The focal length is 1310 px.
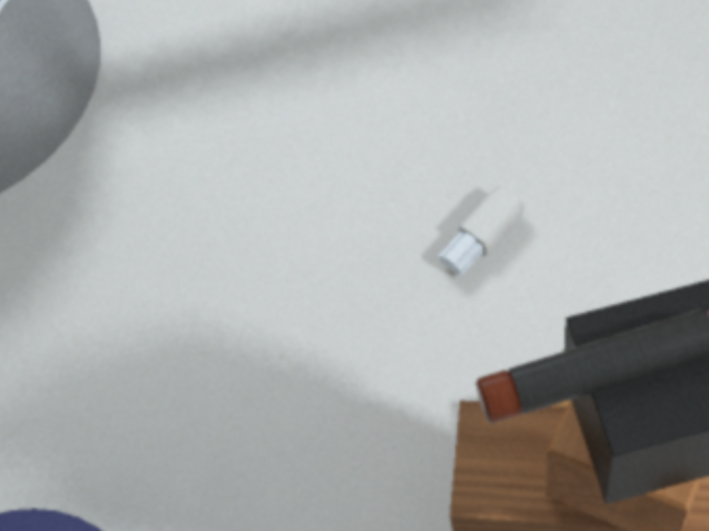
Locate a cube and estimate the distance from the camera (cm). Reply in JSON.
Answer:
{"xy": [665, 406], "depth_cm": 34.5}

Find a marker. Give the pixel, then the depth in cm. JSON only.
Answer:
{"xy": [621, 357], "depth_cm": 34.0}

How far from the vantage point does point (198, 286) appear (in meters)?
0.578

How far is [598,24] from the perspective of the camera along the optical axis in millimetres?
617

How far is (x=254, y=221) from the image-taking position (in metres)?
0.590

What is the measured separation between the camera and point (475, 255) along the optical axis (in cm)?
55.8

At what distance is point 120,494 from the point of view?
538 millimetres

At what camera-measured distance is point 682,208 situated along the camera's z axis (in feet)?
1.857
